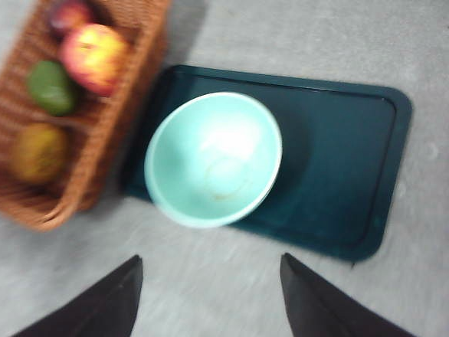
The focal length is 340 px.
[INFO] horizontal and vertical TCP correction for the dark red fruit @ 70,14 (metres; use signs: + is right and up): [-0.16, 0.11]
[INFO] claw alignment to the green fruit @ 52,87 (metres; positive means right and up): [-0.17, 0.03]
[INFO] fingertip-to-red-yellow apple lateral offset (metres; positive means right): -0.12
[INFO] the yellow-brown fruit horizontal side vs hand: left
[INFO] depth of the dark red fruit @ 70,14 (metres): 0.40
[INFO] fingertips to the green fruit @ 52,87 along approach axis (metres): 0.29
